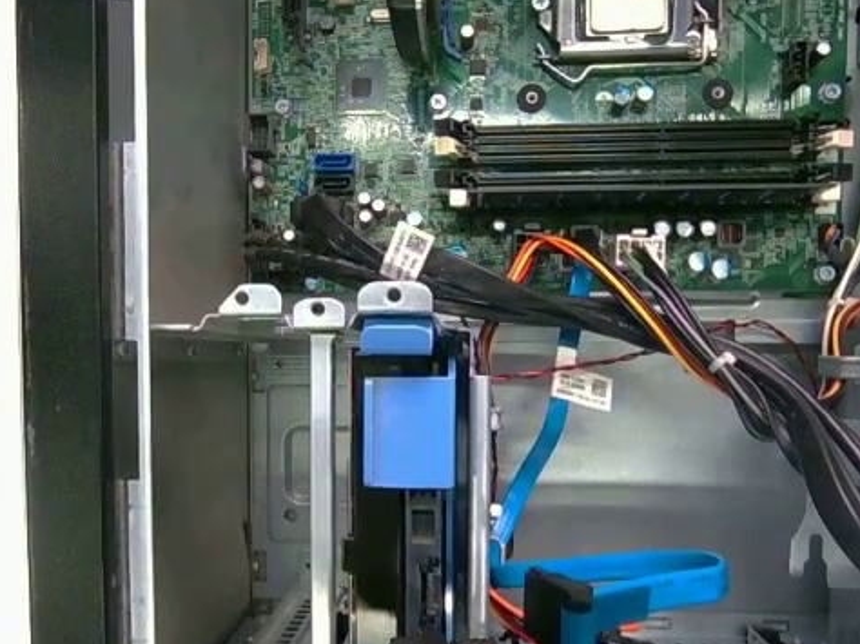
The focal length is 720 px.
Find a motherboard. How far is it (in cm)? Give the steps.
Location: (612, 98)
Edge pixels: (249, 121), (844, 121)
Size in pixels = 844 - 249 = 595 px
True size ~ 24.1 cm
Distance = focal length * true size / size in pixels = 720 * 24.1 / 595 = 29.2 cm
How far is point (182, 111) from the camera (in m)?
0.233
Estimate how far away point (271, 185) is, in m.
0.309
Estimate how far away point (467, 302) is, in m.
0.245
